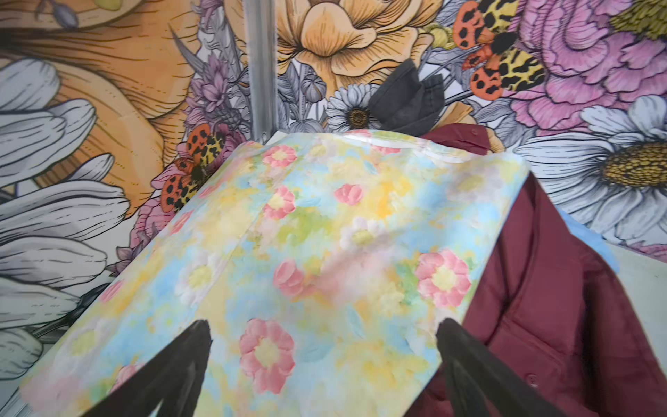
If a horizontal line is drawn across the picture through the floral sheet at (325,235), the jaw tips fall below it.
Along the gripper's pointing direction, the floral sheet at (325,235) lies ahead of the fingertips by 0.138 meters.
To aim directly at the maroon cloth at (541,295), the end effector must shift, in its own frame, down.
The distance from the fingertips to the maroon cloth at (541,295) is 0.239 meters.
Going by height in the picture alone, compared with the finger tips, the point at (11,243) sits higher.
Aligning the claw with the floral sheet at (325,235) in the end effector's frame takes 0.002 meters to the right and 0.048 meters down.
